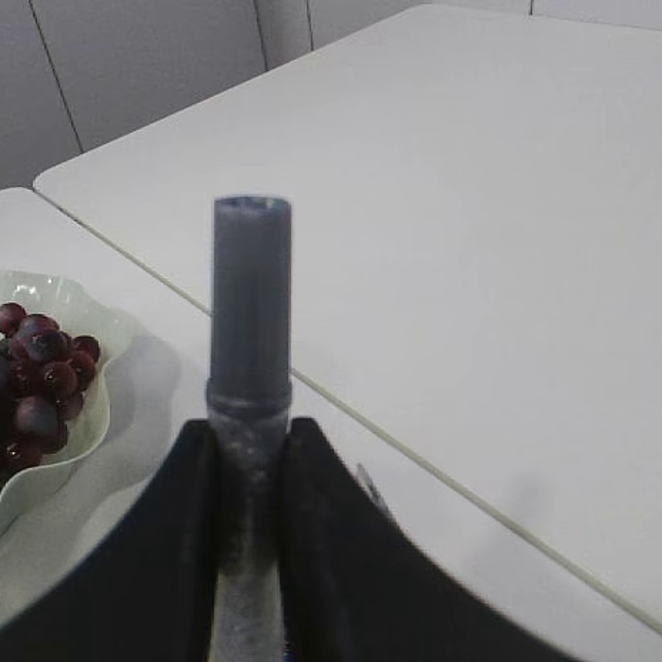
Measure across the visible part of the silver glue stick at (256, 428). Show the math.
Actual size ~ 1.2 cm
Edge pixels: (211, 428), (288, 429)
Size in the image = sqrt((288 - 211)**2 + (429 - 428)**2) = 77 px
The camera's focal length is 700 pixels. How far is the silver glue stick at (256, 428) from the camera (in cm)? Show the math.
Depth = focal length * actual size / size in the image = 700 * 1.2 / 77 = 10.9 cm
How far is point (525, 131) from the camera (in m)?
0.614
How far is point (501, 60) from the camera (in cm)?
75.6
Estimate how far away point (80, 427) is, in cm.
35.8
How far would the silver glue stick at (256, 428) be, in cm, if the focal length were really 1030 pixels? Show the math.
Depth = focal length * actual size / size in the image = 1030 * 1.2 / 77 = 16.1 cm
